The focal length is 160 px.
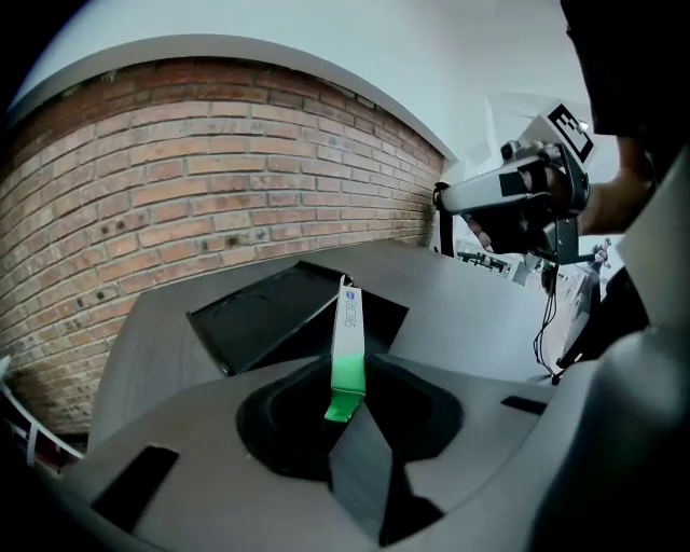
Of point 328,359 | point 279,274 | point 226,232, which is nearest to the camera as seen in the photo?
point 328,359

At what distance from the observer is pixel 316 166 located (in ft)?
1.768

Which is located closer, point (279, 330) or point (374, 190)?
point (279, 330)

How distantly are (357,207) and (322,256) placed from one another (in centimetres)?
30.5

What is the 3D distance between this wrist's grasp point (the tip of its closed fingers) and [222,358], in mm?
147

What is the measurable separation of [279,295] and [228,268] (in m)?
0.367

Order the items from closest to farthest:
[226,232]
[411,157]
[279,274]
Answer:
[279,274] < [226,232] < [411,157]

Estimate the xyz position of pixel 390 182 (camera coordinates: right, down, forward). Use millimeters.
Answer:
(250, -518, 816)

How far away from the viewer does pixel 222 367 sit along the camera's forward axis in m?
0.131

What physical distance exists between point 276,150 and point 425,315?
0.646m

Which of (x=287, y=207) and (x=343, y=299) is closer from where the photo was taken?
(x=343, y=299)

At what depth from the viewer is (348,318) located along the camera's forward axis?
12.8cm

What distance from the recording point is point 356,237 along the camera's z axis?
80.4cm

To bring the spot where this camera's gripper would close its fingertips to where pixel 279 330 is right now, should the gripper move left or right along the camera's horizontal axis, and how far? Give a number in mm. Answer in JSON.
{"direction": "left", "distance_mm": 90}

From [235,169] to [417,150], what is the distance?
1.057 metres

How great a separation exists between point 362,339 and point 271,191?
21.80 inches

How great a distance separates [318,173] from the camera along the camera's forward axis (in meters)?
0.554

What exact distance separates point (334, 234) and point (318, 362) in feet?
2.180

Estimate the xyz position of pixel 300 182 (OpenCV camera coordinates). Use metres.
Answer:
(-0.163, -0.335, 0.527)

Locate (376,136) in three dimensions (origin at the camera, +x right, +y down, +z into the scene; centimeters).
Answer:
(15.0, -67.5, 63.9)

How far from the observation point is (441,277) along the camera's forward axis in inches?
20.32

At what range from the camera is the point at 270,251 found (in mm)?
555

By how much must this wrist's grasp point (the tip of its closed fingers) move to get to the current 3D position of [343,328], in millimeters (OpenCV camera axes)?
(-10, -13, 11)

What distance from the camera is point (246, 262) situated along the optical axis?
0.511 meters

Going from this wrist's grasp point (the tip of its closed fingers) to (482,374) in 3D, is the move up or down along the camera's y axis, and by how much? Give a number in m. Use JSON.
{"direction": "down", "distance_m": 0.108}

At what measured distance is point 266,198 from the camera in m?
0.479

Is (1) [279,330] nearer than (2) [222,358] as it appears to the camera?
No
